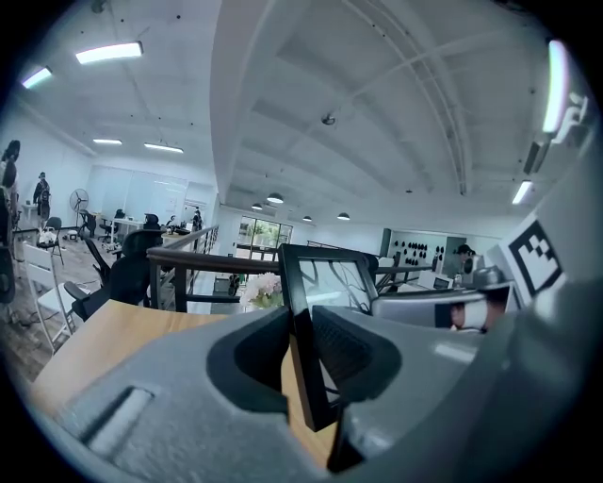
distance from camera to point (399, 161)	313 cm
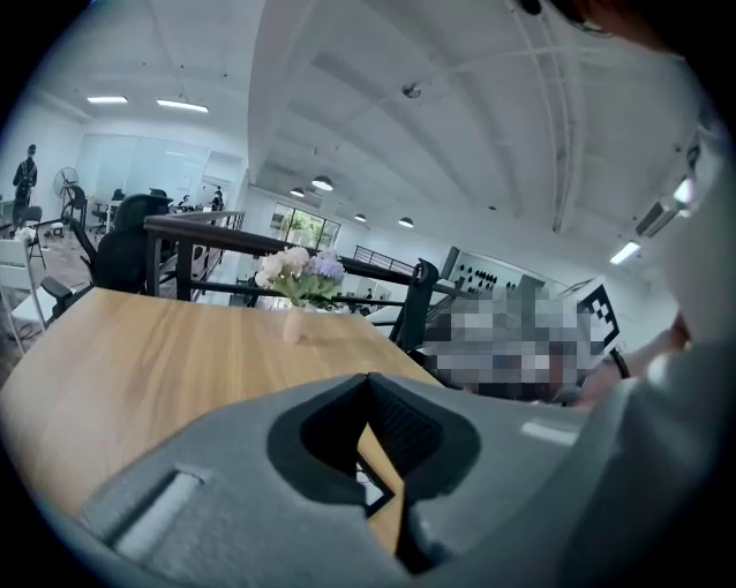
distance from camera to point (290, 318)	49 cm
